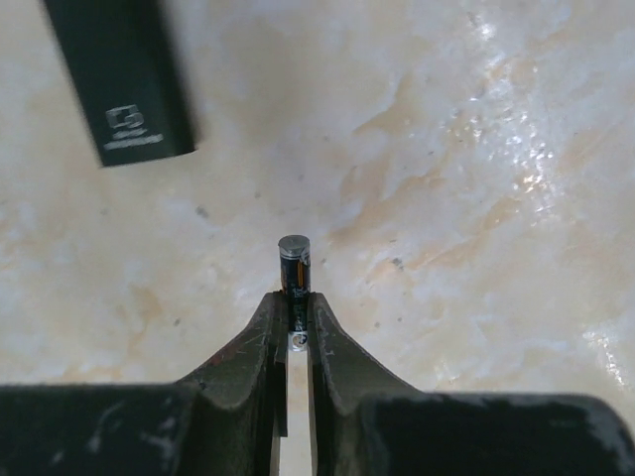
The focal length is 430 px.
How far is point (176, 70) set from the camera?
153mm

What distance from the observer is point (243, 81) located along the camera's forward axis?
0.512 ft

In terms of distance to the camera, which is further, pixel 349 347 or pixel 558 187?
pixel 558 187

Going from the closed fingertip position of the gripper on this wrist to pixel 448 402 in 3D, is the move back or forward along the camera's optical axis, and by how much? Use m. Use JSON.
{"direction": "back", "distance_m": 0.116}

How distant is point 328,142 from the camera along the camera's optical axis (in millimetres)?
162

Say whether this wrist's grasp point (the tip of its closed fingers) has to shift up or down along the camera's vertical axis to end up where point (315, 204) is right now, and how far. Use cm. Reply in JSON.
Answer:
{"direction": "up", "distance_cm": 3.5}

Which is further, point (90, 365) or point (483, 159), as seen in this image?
point (90, 365)

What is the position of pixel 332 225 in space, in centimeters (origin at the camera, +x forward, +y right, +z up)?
(17.5, 0.6, 0.5)

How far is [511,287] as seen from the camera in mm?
178

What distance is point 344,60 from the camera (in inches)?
5.90

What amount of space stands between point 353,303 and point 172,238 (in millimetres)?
84

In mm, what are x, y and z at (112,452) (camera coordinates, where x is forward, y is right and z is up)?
(30, -15, -15)

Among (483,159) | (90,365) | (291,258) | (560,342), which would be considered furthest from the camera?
(90,365)

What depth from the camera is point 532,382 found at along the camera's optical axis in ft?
0.644

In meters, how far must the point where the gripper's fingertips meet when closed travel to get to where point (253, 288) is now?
0.048

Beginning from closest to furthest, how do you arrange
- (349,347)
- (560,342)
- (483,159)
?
1. (349,347)
2. (483,159)
3. (560,342)

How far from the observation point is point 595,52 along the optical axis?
0.462 feet

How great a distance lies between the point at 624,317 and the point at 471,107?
0.111m

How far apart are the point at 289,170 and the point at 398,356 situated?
0.100m

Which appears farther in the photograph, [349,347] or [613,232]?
[613,232]

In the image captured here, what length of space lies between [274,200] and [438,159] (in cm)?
6.5

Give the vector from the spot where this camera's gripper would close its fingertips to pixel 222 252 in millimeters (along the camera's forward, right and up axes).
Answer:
(37, -34, 15)

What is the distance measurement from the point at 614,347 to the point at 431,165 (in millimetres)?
115

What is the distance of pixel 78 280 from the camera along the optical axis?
200mm

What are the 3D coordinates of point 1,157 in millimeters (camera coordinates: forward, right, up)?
(178, -135, 35)

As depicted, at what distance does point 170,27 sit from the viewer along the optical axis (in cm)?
15.1

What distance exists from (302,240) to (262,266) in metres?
0.055
